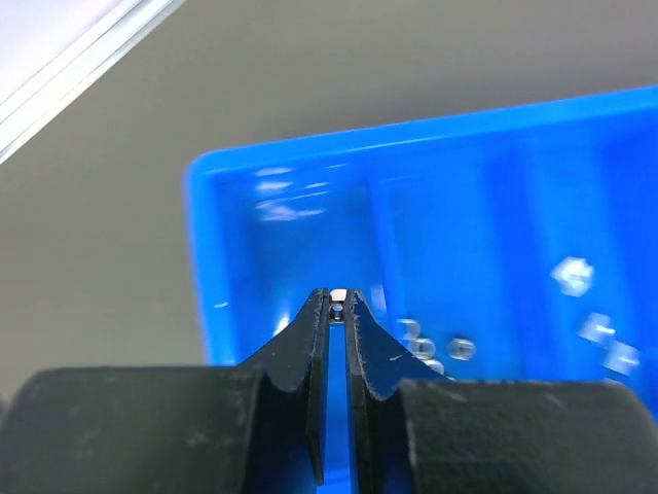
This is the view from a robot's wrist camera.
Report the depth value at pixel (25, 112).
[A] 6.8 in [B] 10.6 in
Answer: [B]
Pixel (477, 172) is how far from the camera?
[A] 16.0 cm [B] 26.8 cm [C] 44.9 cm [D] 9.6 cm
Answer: [B]
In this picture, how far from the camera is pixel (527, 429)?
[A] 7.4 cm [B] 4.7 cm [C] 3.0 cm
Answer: [C]
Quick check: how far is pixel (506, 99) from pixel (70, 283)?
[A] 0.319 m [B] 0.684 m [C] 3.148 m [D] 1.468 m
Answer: [A]
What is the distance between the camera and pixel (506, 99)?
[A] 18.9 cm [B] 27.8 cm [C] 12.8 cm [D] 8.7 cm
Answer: [B]
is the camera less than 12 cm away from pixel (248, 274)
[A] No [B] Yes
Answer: [A]
